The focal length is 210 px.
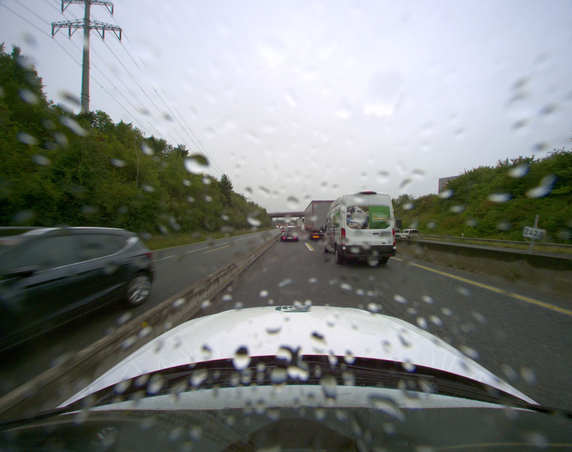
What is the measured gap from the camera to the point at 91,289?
3.14 m

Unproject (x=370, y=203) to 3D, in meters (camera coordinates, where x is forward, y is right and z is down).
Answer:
(7.64, 2.88, -0.74)

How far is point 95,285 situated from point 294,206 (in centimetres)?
1792

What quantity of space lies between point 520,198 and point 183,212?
145ft

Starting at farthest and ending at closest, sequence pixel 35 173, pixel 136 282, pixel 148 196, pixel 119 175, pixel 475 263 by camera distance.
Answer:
pixel 119 175, pixel 148 196, pixel 35 173, pixel 475 263, pixel 136 282

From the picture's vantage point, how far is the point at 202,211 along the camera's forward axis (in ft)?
105

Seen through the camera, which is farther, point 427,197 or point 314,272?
point 427,197

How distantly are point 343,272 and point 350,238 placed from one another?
122 centimetres

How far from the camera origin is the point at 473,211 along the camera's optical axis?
34.6m

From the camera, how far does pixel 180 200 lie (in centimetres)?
2700

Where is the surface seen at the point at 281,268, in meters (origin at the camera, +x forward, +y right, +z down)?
(7.60, -0.29, 1.54)

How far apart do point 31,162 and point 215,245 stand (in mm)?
11246

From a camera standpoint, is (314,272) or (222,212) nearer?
(314,272)

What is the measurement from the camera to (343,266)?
7.60 metres

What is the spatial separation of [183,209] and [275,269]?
2164 centimetres

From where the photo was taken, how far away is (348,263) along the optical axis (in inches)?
295

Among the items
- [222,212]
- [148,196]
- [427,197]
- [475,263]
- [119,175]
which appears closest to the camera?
[475,263]

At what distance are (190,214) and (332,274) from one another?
24.8 m

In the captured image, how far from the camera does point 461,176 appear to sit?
47558 millimetres

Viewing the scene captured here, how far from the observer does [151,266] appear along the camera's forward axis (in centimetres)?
448

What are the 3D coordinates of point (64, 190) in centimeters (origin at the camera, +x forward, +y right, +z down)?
(1139, -1198, -180)

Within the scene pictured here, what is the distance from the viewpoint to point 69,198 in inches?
477

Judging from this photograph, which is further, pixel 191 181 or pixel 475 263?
pixel 191 181
